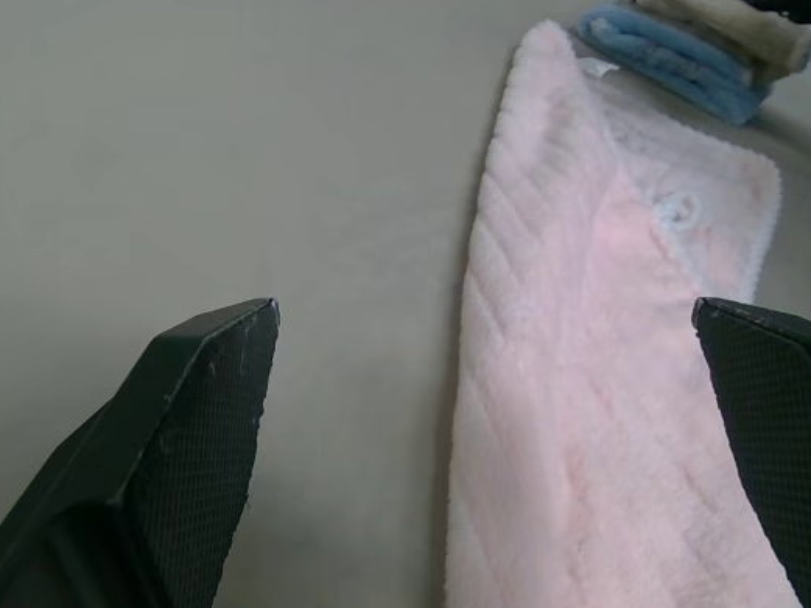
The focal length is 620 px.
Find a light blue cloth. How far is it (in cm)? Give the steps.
Location: (637, 42)
Endpoints: (587, 12), (758, 105)
Apparent size = √((758 - 587)² + (105 - 12)²) = 195 px
Physical size ≈ 14.6 cm
Distance = focal length × physical size / apparent size = 620 × 14.6 / 195 = 46.4 cm
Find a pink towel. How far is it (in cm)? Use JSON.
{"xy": [603, 521], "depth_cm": 17.1}
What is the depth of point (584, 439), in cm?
19.1
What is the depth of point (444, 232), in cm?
24.7
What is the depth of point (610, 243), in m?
0.282
